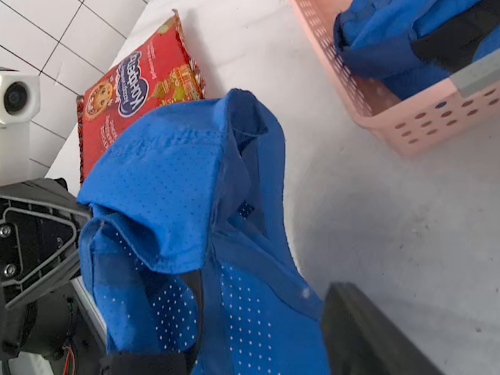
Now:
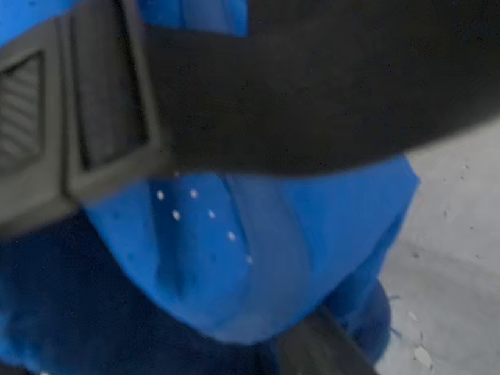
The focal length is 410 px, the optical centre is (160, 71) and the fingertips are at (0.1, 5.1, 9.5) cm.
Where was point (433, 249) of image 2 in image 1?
[492, 322]
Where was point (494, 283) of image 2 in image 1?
out of view
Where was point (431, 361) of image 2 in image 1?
out of view
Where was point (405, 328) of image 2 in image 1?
out of view
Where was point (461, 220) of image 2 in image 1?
out of view
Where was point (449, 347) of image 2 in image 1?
out of view
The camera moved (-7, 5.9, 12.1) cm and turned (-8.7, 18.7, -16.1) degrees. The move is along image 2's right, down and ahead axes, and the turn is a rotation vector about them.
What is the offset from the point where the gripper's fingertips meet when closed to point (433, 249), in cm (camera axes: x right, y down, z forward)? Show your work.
In image 1: (492, 322)
Lens distortion: small
Without the rotation = (492, 322) rotated by (8.7, -18.7, 16.1) degrees = (244, 261)
Disparity in x = 244 − 433 = -189 px
Pixels from centre = 244 − 160 = 84 px
Depth = (focal length × move right − pixels from centre × move ahead) / disparity = (410 × (-7) − 84 × 12.1) / (-189) = (-2870 − 1016.4) / (-189) = -3886.4 / (-189) = 20.6 cm
Right of the camera ≈ 13.8 cm
Down from the camera ≈ 8.4 cm
From the fingertips = (right, down, depth) − fingertips = (13.8, 8.4, 20.6) − (0.1, 5.1, 9.5) = (13.7, 3.3, 11.1) cm
Between the fingers? no
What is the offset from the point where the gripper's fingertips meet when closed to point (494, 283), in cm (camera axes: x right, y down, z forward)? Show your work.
In image 1: out of view, so can't triangulate
Depth ≈ 20.0 cm
Right of the camera ≈ 16.4 cm
Down from the camera ≈ 9.7 cm
From the fingertips = (right, down, depth) − fingertips = (16.4, 9.7, 20.0) − (0.1, 5.1, 9.5) = (16.3, 4.6, 10.5) cm
Between the fingers? no
